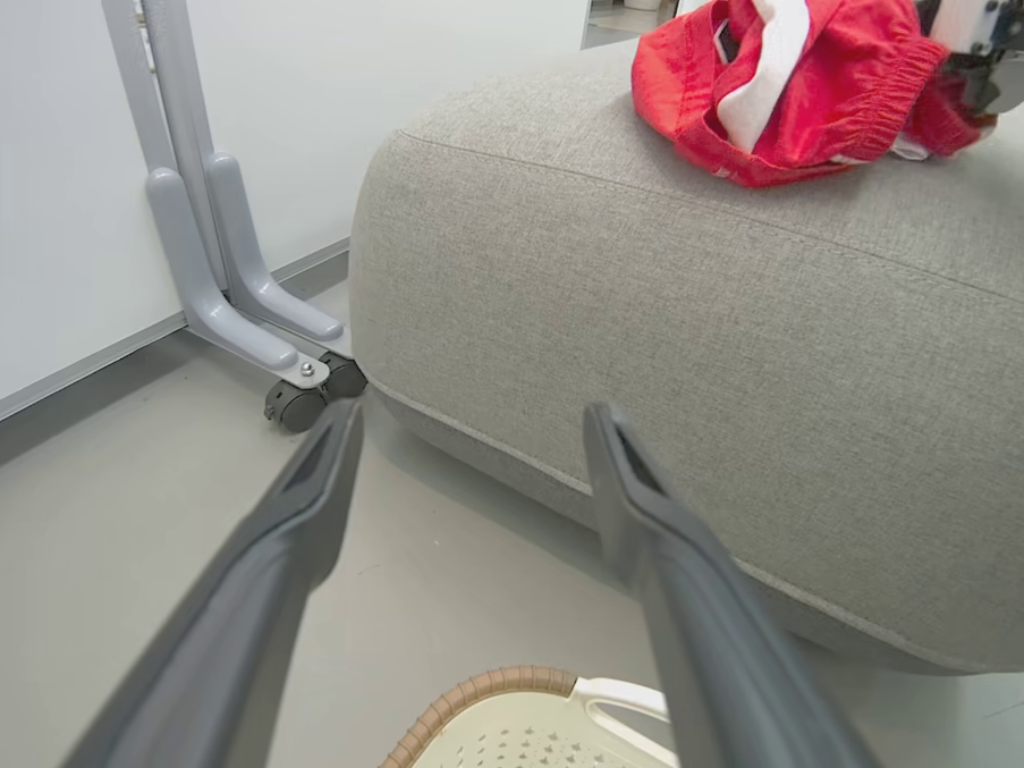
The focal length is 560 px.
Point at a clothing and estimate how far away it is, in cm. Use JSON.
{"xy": [786, 86], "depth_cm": 28.5}
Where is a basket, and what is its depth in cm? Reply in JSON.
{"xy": [514, 750], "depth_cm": 30.6}
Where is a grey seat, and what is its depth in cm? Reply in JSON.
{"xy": [877, 338], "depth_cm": 27.9}
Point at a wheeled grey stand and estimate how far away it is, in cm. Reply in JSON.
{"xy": [226, 285], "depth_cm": 66.8}
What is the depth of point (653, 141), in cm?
34.0
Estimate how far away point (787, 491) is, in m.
0.330
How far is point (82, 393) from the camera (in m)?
0.630
